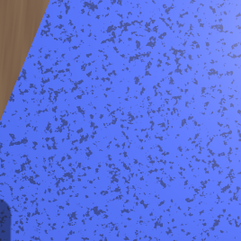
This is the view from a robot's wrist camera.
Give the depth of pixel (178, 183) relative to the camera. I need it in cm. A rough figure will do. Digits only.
15
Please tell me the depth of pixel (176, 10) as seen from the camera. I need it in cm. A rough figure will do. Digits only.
15
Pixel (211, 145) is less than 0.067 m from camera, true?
no
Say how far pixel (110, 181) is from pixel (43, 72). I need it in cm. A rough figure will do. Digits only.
5
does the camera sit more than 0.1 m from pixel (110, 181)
yes
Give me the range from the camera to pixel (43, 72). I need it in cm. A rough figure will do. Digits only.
16
